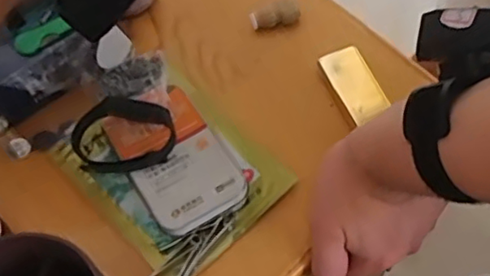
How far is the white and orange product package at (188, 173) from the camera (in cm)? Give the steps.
Edge pixels: (142, 95), (213, 219)
True size ~ 10.0 cm
Apparent size = sqrt((213 - 142)**2 + (219 - 95)**2) = 143 px
Focal length ~ 580 px
Distance = focal length * true size / apparent size = 580 * 10.0 / 143 = 40.6 cm
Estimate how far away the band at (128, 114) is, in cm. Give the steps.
Edge pixels: (70, 134), (176, 134)
True size ~ 7.3 cm
Apparent size = 176 - 70 = 106 px
Distance = focal length * true size / apparent size = 580 * 7.3 / 106 = 39.9 cm
